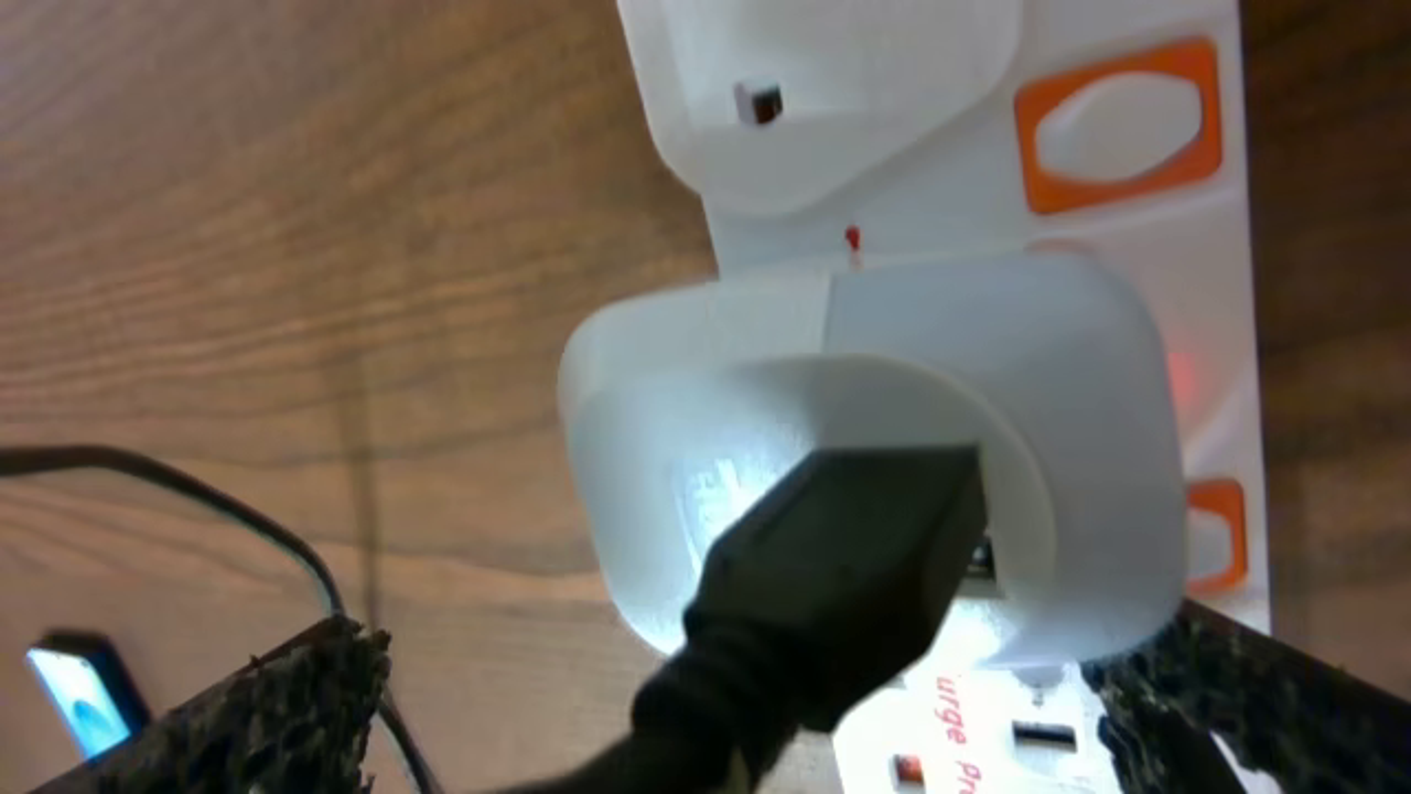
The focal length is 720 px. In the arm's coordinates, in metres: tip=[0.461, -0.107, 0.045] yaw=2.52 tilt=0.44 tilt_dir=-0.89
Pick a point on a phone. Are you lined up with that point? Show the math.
Phone: at (76, 662)
Spot straight below the gripper: (697, 656)
Gap right in the image ≈ -0.338 m
Gap up in the image ≈ -0.156 m
Image right, in the arm's axes = (cos(yaw), sin(yaw)) = (cos(2.52), sin(2.52)) = (-0.813, 0.582)
Image up, in the arm's axes = (-sin(yaw), cos(yaw)) = (-0.582, -0.813)
Move = gap right × image right + gap up × image up = -0.338 × (-0.813, 0.582) + (-0.156) × (-0.582, -0.813) = (0.366, -0.070) m
Target = tip + move = (0.461, -0.107) + (0.366, -0.070) = (0.827, -0.177) m
Distance to move = √(0.366² + (-0.070)²) = 0.373 m
Lined up (within 0.02 m)? 0.373 ≥ 0.02, so no
